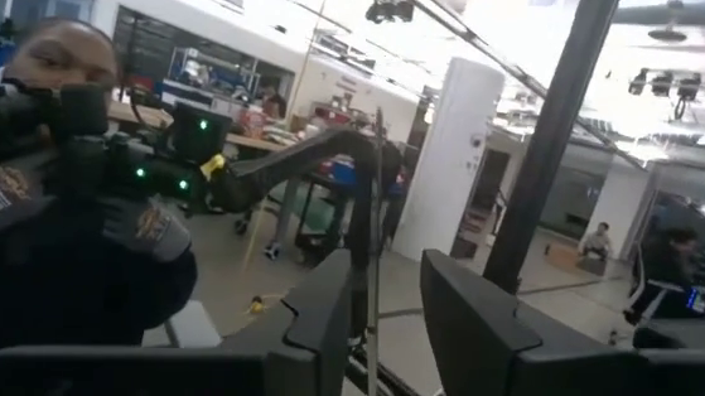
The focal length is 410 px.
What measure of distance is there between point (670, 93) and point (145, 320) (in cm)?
567.6

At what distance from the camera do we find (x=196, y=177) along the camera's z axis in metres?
0.52

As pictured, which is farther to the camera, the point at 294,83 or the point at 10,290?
the point at 294,83

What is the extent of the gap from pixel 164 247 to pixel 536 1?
4784mm

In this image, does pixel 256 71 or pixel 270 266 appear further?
pixel 256 71

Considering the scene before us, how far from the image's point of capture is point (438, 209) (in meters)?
4.92

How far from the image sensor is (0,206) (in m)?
0.46

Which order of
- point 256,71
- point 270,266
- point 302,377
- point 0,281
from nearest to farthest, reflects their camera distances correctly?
point 302,377
point 0,281
point 270,266
point 256,71

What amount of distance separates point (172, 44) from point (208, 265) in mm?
2720

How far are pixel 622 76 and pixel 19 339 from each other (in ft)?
18.63

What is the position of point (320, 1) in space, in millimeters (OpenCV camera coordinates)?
(-376, -2330, 4835)

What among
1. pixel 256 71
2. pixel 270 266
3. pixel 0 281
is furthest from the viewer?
pixel 256 71

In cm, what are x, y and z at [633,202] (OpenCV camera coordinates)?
(326.8, 5.1, 477.3)

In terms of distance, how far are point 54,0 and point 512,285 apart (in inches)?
206.39

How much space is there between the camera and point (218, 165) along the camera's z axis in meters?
0.53

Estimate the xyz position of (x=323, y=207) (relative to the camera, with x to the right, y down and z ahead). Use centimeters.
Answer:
(-27.4, 8.9, 386.2)

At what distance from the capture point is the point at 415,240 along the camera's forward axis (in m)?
5.01

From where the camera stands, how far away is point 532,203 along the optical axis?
0.59m

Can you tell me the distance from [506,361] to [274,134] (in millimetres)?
3405

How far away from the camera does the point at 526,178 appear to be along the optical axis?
0.60 metres

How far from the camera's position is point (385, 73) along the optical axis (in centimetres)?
510.6

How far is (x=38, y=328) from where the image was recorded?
531mm

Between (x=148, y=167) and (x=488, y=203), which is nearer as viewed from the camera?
(x=148, y=167)
